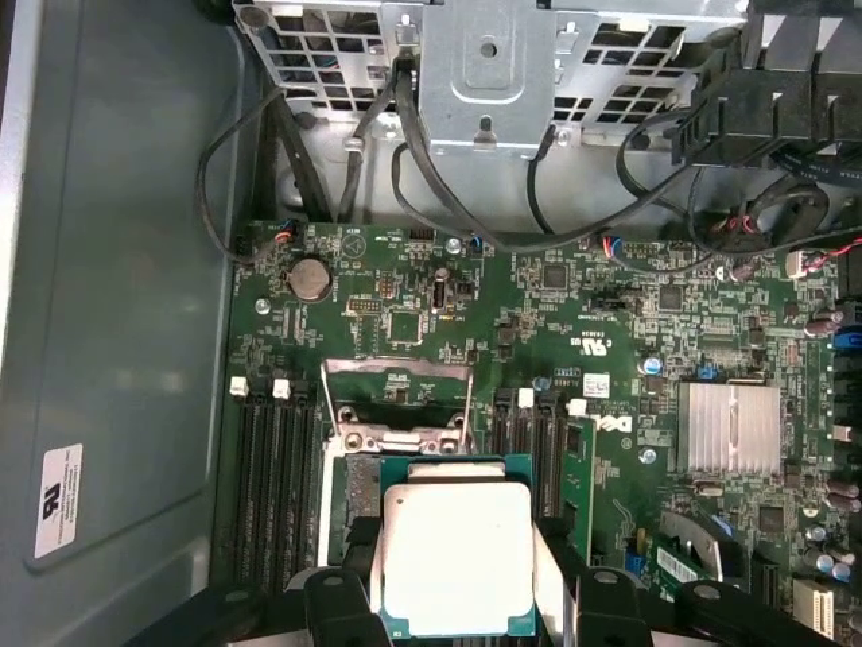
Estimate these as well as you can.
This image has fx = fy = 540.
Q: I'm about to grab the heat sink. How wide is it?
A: About 0.05 m
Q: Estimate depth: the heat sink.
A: About 0.25 m
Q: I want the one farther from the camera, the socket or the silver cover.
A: The socket
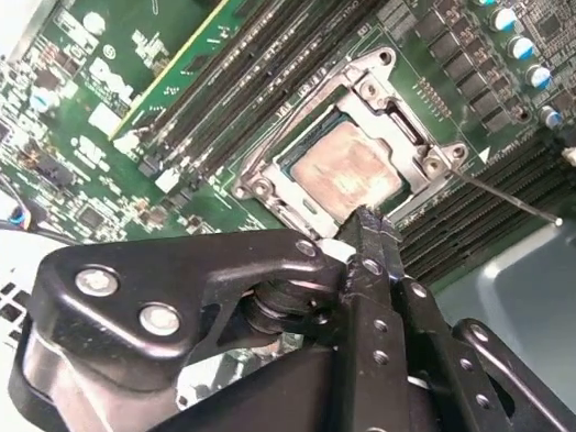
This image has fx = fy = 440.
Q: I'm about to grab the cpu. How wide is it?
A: About 0.04 m
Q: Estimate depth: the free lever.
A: About 0.22 m
